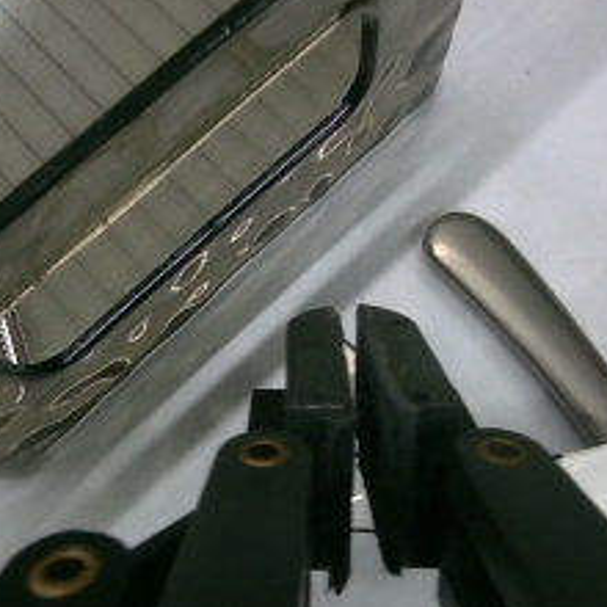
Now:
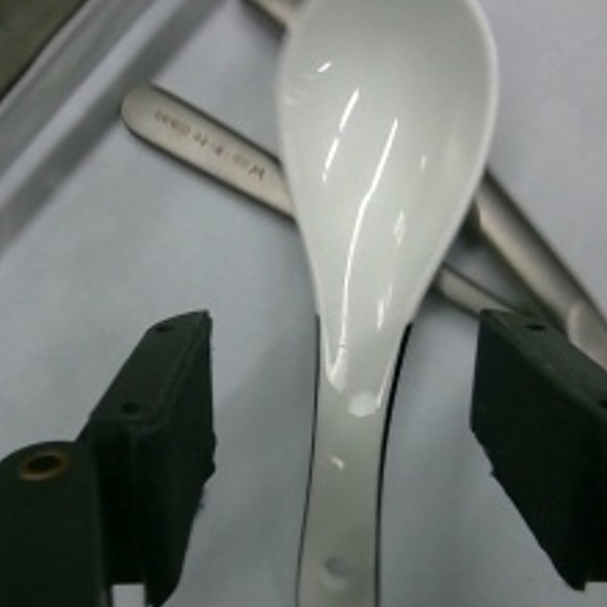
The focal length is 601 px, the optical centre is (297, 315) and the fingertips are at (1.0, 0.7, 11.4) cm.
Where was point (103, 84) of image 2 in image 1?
[280, 317]
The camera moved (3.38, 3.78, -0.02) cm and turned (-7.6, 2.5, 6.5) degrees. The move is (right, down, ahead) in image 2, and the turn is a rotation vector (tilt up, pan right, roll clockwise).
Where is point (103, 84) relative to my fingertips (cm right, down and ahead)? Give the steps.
Match in image 1: (280, 317)
Lens distortion: small
Without the rotation = (280, 317) rotated by (7.6, -2.5, -6.5) degrees = (249, 240)
Shift in y = 240 - 84 = 156 px
Pixels from centre = 240 - 315 = -75 px
Depth = (focal length * move down - pixels from centre * move ahead) / shift = (601 * 3.78 - (-75) * (-0.02)) / 156 = (2271.78 - 1.5) / 156 = 2270.28 / 156 = 14.6 cm
Right of the camera = (x - centre x) * depth / focal length = (103 - 297) * 14.6 / 601 = -4.7 cm
Down from the camera = (y - centre y) * depth / focal length = (84 - 315) * 14.6 / 601 = -5.6 cm
Offset = (right, down, depth) - fingertips = (-4.7, -5.6, 14.6) - (1.0, 0.7, 11.4) = (-5.7, -6.3, 3.2) cm
Between the fingers? no
